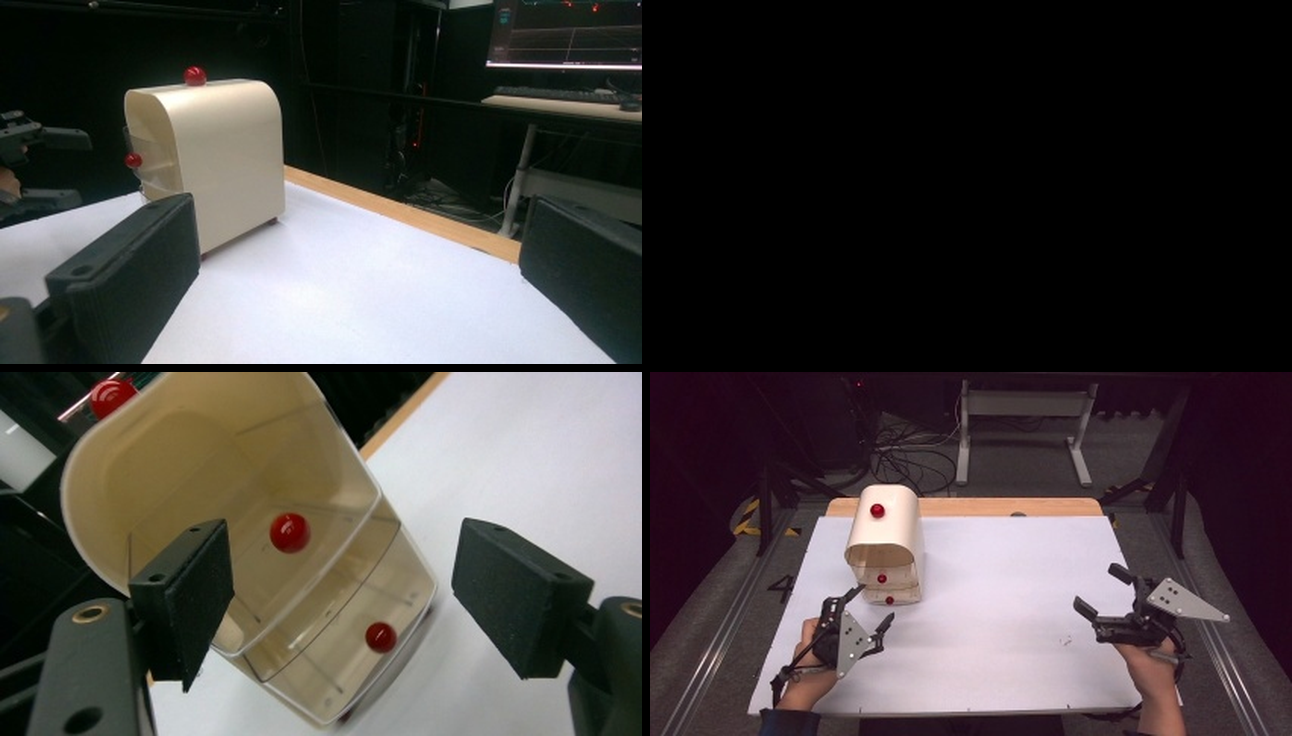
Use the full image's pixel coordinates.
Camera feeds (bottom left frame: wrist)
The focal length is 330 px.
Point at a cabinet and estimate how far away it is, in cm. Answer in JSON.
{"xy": [227, 463], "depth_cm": 29.2}
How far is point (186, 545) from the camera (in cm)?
8.8
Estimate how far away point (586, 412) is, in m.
0.290
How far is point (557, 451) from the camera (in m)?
0.278
